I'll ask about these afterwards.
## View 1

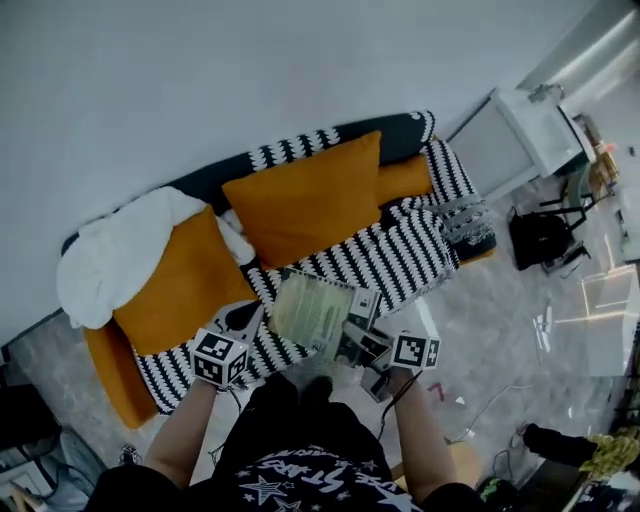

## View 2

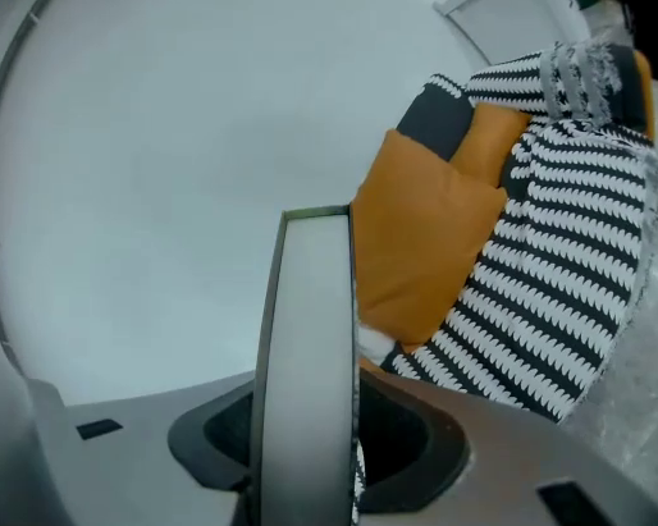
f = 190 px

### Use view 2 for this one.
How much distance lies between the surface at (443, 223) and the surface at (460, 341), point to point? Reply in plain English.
The vector from the surface at (443, 223) to the surface at (460, 341) has a length of 28.3 cm.

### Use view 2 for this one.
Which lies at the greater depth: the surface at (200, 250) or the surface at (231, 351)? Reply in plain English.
Looking at the surface at (200, 250) and the surface at (231, 351), the one further back is the surface at (231, 351).

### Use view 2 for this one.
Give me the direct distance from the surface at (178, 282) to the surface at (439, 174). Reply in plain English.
Measured in 3D, the distance from the surface at (178, 282) to the surface at (439, 174) is 85.2 cm.

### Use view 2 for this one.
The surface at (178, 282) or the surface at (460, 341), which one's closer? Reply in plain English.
Comparing how far the surface at (460, 341) and the surface at (178, 282) are from the camera, the nearer is the surface at (460, 341).

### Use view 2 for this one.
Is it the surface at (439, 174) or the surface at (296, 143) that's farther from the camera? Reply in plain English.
Comparing the surface at (296, 143) and the surface at (439, 174), the more distant object is the surface at (296, 143).

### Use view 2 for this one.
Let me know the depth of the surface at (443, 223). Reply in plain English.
The distance from the camera to the surface at (443, 223) is 42.1 cm.

